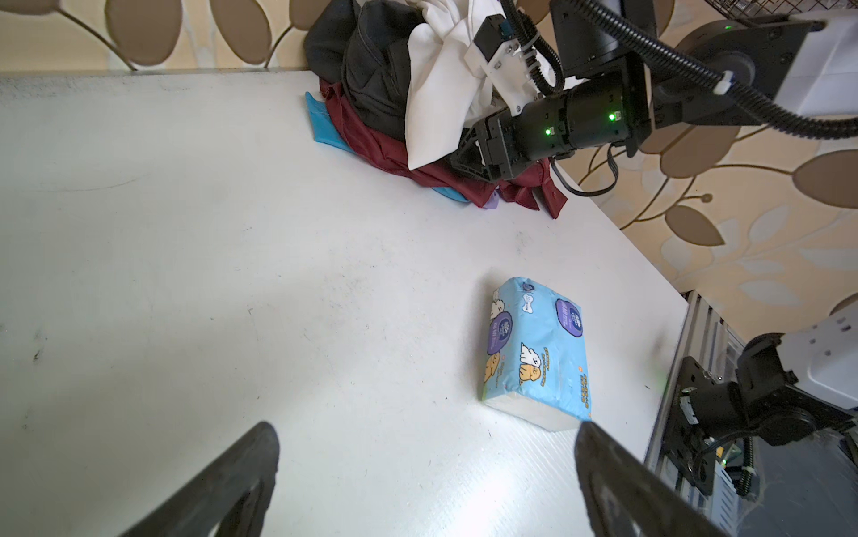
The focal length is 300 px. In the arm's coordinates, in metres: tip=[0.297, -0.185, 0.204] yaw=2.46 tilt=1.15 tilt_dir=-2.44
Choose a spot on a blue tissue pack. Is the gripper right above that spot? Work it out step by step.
Blue tissue pack: pixel (537, 377)
Where the gripper would land: (334, 481)
Offset right in the image: about 0.169 m
Offset up in the image: about 0.076 m
Image right, in the arm's axes = (cos(yaw), sin(yaw)) = (cos(2.46), sin(2.46)) = (-0.777, 0.630)
Image up, in the arm's axes = (-sin(yaw), cos(yaw)) = (-0.630, -0.777)
Move = offset right * image right + offset up * image up = 0.169 * (-0.777, 0.630) + 0.076 * (-0.630, -0.777) = (-0.179, 0.047) m
Target = tip + move = (0.297, -0.185) + (-0.179, 0.047) = (0.118, -0.138) m
Length of the move = sqrt((-0.179)^2 + 0.047^2) = 0.185 m
Lined up (within 0.02 m)? 0.185 >= 0.02, so no
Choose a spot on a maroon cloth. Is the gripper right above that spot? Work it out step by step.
Maroon cloth: pixel (382, 151)
Where the gripper would land: (334, 481)
Offset right in the image: about 0.000 m
Offset up in the image: about 0.373 m
Image right, in the arm's axes = (cos(yaw), sin(yaw)) = (cos(2.46), sin(2.46)) = (-0.777, 0.630)
Image up, in the arm's axes = (-sin(yaw), cos(yaw)) = (-0.630, -0.777)
Move = offset right * image right + offset up * image up = 0.000 * (-0.777, 0.630) + 0.373 * (-0.630, -0.777) = (-0.235, -0.290) m
Target = tip + move = (0.297, -0.185) + (-0.235, -0.290) = (0.062, -0.475) m
Length of the move = sqrt((-0.235)^2 + (-0.290)^2) = 0.373 m
Lined up (within 0.02 m)? 0.373 >= 0.02, so no
